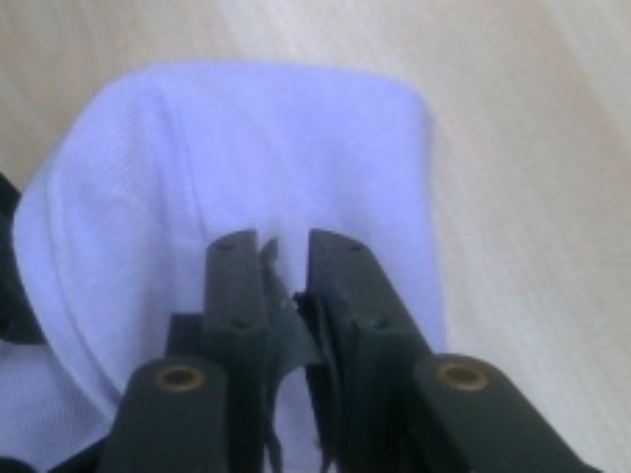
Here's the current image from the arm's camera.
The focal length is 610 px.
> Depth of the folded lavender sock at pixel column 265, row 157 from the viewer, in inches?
It's about 4.2 in away.
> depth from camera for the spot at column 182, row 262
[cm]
It's roughly 9.5 cm from the lens.
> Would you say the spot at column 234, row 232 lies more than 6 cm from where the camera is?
yes
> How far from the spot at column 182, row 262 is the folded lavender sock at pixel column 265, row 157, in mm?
Best guess: 25 mm.
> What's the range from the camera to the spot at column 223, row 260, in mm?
89 mm.
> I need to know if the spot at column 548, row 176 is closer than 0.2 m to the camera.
yes
